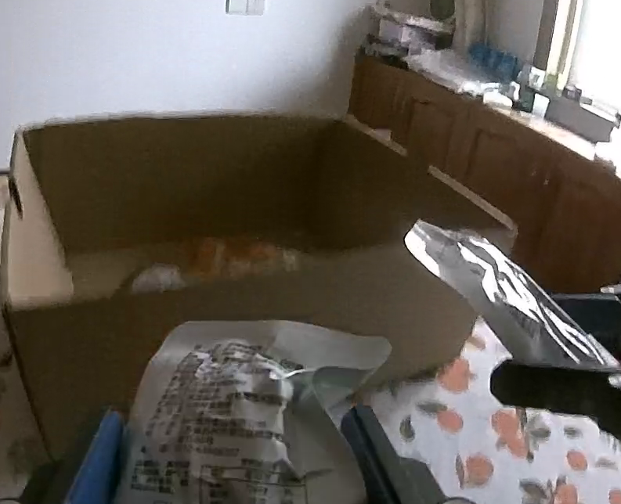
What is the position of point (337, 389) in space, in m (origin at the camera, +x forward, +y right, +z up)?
(0.122, 0.008, -0.036)

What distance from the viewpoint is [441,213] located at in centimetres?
36.8

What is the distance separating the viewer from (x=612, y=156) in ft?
4.119

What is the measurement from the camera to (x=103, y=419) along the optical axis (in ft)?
0.325

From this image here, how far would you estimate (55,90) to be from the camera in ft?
5.479

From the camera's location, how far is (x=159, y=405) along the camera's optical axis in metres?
0.106

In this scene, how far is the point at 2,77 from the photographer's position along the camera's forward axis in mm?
1521

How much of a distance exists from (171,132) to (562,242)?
4.622 ft

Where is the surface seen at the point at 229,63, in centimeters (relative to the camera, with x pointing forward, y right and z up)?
(198.1, -33.2, 83.2)

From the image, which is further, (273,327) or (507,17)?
(507,17)

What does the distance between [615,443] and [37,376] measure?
0.415 metres

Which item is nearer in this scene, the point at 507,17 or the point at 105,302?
the point at 105,302

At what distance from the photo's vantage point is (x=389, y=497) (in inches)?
3.38

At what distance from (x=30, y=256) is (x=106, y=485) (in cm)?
19.8

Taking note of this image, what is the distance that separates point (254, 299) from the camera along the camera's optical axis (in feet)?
0.713

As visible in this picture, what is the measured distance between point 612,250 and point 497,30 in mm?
1178

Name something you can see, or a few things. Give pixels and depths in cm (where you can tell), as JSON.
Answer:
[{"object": "cardboard box", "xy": [238, 315]}, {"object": "crinkled silver pouch", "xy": [238, 448], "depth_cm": 9.6}]

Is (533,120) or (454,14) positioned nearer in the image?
(533,120)
